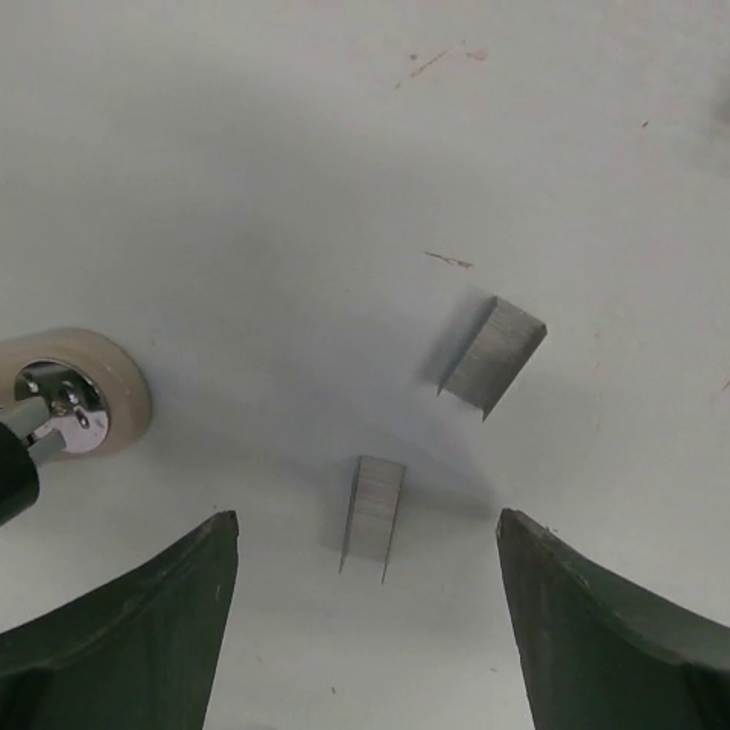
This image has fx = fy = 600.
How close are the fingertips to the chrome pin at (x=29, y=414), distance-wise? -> 8.2 cm in a straight line.
